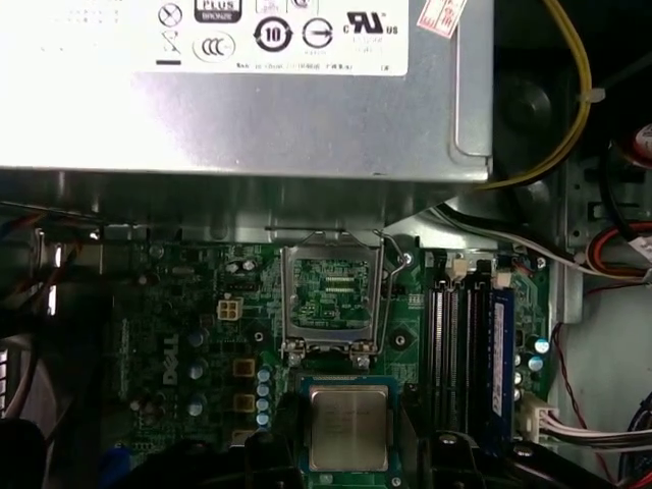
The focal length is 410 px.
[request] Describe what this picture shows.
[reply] The inside of a computer case is shown, with a silver metal power supply above a green circuit board, a processor held near dark gripper parts, memory slots and various cables.
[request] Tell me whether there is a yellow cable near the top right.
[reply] Yes, a yellow cable curves down beside the metal box.
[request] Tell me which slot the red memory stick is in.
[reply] The memory stick is blue, in the rightmost slot.
[request] Compute the depth of the point located at <332, 294> in camera coordinates. (in millimetres)
[reply] about 215 mm
[request] In this picture, how far from the camera is the green motherboard located at <193, 346>? (in millimetres)
[reply] about 214 mm
[request] depth of the power supply located at <234, 92>
(in millimetres)
[reply] about 74 mm
[request] What's the depth to the cpu located at <348, 428>? (in millimetres)
[reply] about 150 mm
